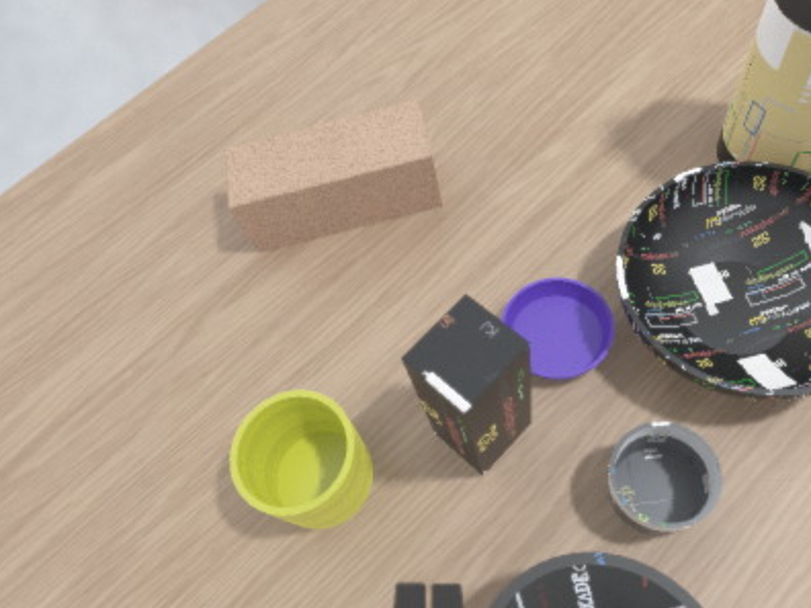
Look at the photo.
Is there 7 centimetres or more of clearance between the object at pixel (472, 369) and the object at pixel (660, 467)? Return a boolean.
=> false
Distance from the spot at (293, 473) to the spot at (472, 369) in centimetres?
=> 13
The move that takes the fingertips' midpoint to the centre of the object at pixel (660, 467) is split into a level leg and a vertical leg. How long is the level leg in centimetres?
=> 10
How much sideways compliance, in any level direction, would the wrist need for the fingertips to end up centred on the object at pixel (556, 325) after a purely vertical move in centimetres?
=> 15
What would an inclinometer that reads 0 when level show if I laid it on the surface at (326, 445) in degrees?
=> 0
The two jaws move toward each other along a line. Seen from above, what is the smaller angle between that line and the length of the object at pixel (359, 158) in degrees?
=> 12
